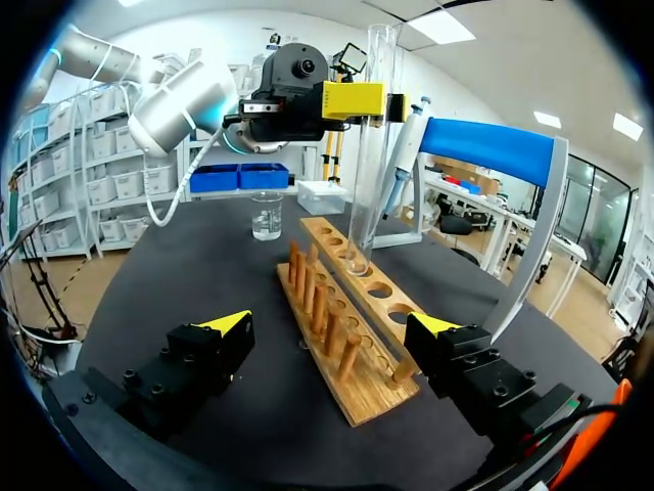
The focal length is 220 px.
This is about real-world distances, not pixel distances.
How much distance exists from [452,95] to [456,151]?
3855 millimetres

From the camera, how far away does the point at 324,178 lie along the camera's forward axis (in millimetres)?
1812

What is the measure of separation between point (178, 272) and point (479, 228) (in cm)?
409.6

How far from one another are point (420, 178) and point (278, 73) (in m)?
0.338

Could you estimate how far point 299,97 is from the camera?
14.4 cm

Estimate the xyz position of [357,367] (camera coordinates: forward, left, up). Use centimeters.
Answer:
(17.0, -2.3, -11.7)

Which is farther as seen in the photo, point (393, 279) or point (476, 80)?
point (476, 80)

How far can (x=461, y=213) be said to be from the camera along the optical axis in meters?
2.712

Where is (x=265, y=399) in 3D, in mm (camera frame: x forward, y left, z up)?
(142, 57, -138)

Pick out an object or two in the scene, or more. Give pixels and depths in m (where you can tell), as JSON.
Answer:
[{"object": "rack", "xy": [347, 306], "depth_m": 0.246}, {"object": "glass beaker", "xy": [268, 218]}, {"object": "tube", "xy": [369, 154], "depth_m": 0.134}]

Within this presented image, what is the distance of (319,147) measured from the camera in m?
1.757

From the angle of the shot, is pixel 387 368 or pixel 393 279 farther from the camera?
pixel 393 279

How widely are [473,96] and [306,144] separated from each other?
377.2 cm

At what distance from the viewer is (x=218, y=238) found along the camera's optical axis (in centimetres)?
39.5

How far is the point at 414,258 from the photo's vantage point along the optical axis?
15.83 inches

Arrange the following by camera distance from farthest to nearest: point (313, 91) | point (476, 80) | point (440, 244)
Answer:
point (476, 80) → point (440, 244) → point (313, 91)

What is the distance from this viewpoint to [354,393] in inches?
5.70

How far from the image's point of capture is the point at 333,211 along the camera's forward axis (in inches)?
23.25
